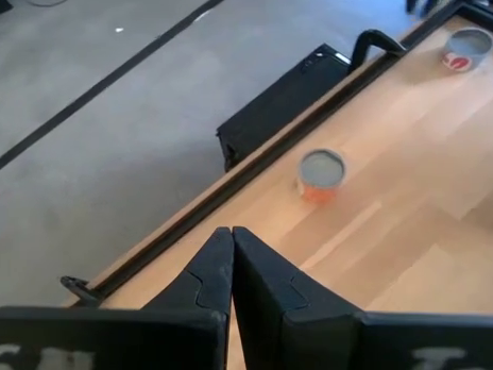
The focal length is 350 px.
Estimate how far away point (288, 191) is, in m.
0.545
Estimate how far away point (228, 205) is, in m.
0.555
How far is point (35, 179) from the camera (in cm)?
170.5
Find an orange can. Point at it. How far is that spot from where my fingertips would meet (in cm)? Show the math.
Where the fingertips would meet: pixel (229, 242), depth ≈ 11.0 cm
Orange can: pixel (323, 166), depth ≈ 49.4 cm
Forward = object depth − fingertip depth = 49.4 − 11.0 = 38.4 cm
Right of the fingertips ≈ 17.1 cm
Down from the fingertips ≈ -4.1 cm
Distance = √(forward² + right² + down²) = √(38.4² + 17.1² + (-4.1)²) = 42.2 cm
